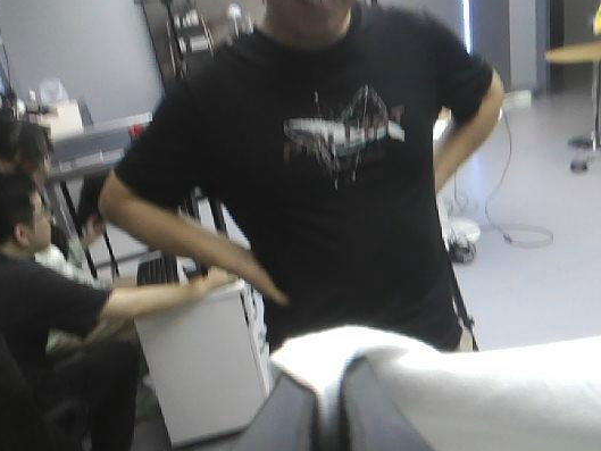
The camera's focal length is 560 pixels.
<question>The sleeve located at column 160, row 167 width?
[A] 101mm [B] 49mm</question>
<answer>A</answer>
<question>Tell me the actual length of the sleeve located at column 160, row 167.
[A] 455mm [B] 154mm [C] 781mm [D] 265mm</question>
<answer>B</answer>
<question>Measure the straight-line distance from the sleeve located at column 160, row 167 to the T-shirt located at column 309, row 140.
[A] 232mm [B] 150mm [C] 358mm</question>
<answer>A</answer>
